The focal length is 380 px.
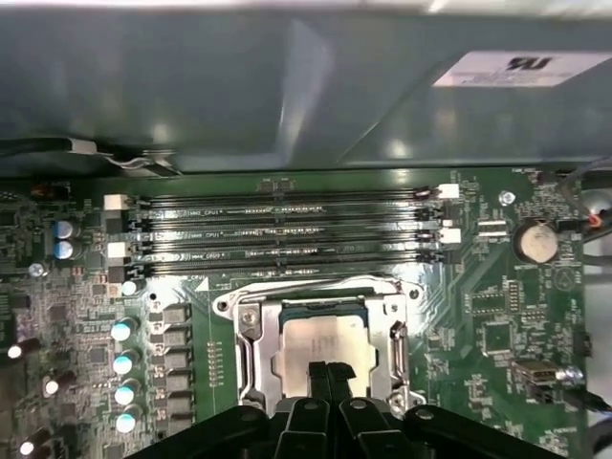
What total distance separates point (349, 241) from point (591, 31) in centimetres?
12.9

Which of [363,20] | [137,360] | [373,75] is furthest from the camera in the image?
[137,360]

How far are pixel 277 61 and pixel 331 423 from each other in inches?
3.71

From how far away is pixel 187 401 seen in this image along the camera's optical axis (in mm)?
174

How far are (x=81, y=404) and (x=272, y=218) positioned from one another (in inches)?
4.86

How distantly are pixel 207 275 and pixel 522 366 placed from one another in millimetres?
165

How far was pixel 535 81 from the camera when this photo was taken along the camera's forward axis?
85 millimetres

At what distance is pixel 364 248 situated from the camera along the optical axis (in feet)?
0.610

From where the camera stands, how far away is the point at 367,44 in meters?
0.067

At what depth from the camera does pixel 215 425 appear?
0.101 meters

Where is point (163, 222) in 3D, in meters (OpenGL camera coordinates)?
(-0.065, 0.005, -0.174)

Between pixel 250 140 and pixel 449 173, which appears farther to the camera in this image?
pixel 449 173

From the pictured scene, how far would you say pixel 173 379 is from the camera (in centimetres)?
17.2

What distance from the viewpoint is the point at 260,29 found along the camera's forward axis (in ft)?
0.208

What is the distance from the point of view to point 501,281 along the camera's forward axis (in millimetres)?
195

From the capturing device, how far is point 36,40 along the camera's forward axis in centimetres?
6.7

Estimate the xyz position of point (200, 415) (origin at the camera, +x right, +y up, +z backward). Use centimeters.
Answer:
(-4.9, -8.7, -18.0)

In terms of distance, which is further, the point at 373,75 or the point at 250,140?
the point at 250,140

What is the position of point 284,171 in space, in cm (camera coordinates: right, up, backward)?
(-0.9, 3.0, -18.2)

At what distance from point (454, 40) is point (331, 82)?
28 millimetres

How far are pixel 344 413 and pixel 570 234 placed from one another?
0.546 feet

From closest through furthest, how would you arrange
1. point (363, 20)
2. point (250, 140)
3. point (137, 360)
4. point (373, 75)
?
point (363, 20)
point (373, 75)
point (250, 140)
point (137, 360)
